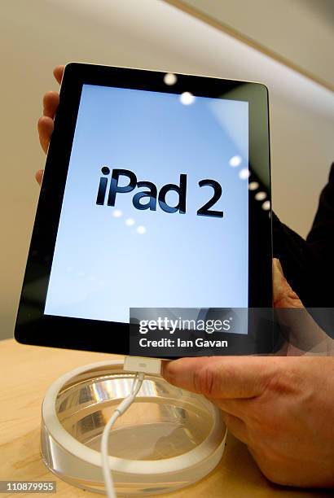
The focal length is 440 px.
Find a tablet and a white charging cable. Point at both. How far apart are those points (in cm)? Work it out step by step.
Tablet: pixel (150, 209), depth ≈ 35.3 cm
White charging cable: pixel (107, 429), depth ≈ 27.6 cm
Offset in the image plane ≈ 14.9 cm
Depth offset = 35.3 - 27.6 = 7.7 cm
Distance = sqrt(offset in the image plane^2 + depth offset^2) = sqrt(14.9^2 + 7.7^2) = 16.8 cm
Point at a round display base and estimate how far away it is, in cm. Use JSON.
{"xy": [135, 438], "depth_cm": 32.8}
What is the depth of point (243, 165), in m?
0.372
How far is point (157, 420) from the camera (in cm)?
35.4
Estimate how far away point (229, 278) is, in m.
0.341
